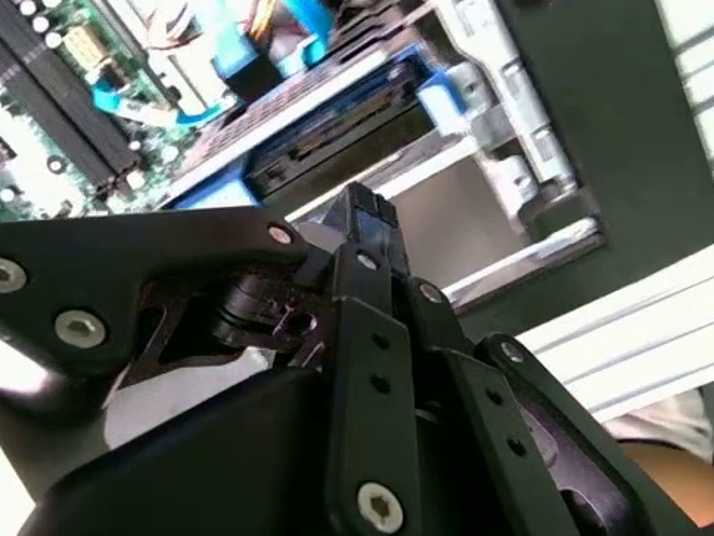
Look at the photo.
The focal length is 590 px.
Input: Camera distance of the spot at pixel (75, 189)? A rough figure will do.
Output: That's 34 cm.
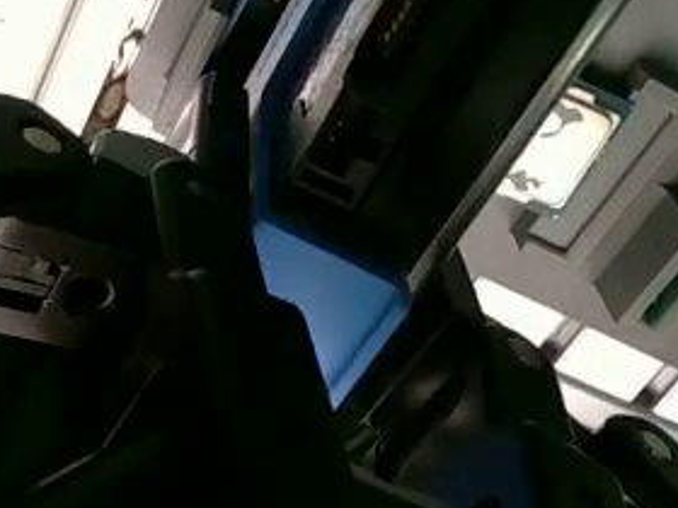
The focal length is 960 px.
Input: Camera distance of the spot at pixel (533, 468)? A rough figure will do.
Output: That's 10 cm.
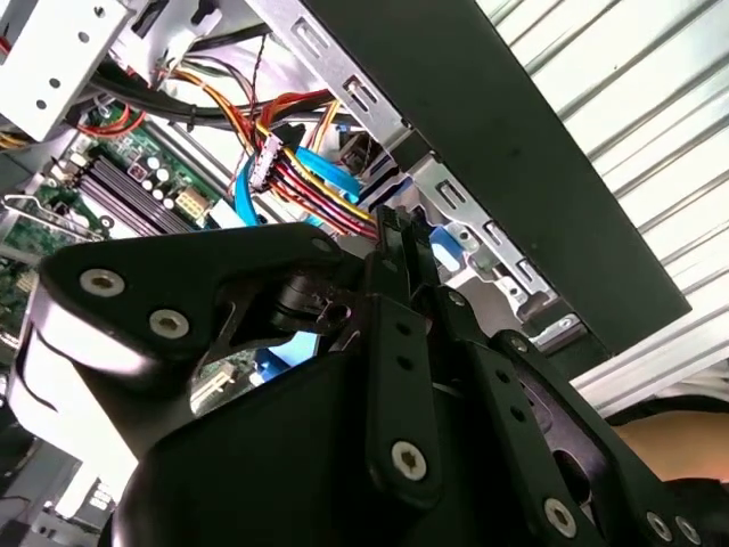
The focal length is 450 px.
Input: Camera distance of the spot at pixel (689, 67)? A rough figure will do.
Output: That's 29 cm.
